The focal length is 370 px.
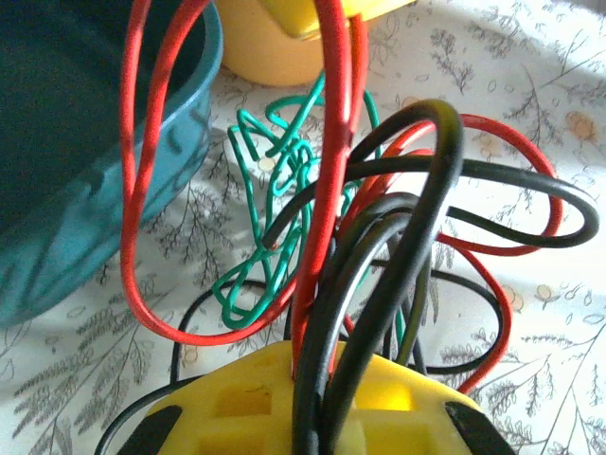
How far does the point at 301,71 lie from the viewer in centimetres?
19.2

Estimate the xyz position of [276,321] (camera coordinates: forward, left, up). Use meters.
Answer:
(0.158, 0.013, -0.040)

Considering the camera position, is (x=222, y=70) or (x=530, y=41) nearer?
(x=222, y=70)

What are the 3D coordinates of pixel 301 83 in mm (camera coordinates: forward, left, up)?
(205, 3, 80)

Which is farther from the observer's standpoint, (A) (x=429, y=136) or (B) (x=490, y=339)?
(A) (x=429, y=136)

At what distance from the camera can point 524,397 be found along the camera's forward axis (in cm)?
15.6

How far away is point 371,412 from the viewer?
0.061 meters

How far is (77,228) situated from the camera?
110mm

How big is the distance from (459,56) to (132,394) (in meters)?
0.258

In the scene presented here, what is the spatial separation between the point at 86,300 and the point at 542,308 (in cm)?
20.4

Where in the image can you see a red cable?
(330, 171)

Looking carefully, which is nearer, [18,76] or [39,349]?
[39,349]

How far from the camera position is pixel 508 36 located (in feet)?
0.812

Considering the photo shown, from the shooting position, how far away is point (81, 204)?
0.103 meters

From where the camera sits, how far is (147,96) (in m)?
0.188

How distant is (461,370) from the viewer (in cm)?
15.5

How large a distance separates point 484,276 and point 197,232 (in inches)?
5.30

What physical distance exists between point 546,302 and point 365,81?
0.499 ft

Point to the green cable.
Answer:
[276,181]
